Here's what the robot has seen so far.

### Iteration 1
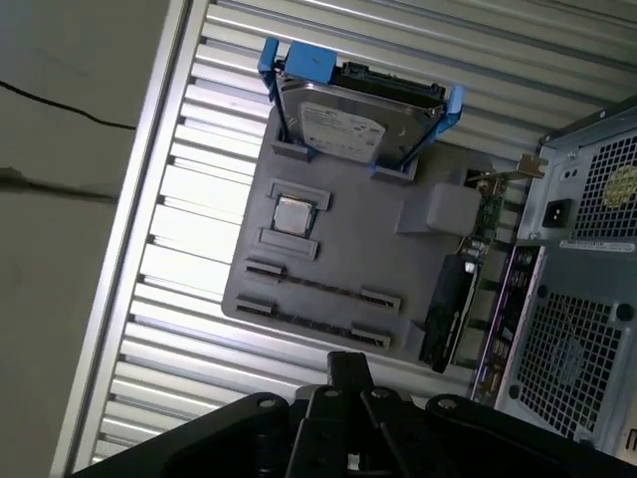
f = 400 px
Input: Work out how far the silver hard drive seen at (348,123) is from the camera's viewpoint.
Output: 27.0 cm
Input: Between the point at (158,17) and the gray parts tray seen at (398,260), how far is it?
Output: 119.8 cm
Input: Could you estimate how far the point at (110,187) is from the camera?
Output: 115.2 cm

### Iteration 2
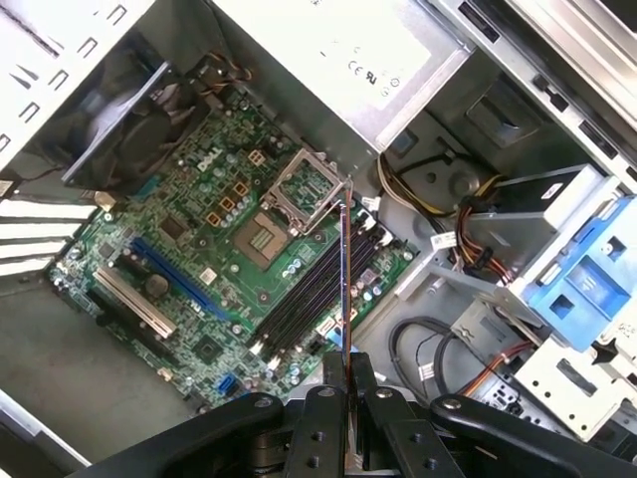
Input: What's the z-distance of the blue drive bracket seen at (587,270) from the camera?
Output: 22.1 cm
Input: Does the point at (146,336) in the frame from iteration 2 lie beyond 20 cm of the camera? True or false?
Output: true
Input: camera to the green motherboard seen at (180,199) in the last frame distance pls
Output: 35.8 cm
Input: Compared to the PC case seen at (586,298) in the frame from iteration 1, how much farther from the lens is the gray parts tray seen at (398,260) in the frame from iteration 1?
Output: 11.3 cm
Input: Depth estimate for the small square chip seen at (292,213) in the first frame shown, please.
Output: 36.2 cm
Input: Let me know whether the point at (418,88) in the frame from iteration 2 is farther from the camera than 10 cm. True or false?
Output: true
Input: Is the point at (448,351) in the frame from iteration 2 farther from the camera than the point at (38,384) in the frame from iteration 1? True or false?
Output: false
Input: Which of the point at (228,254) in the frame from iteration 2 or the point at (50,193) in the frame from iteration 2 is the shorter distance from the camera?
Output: the point at (50,193) in the frame from iteration 2
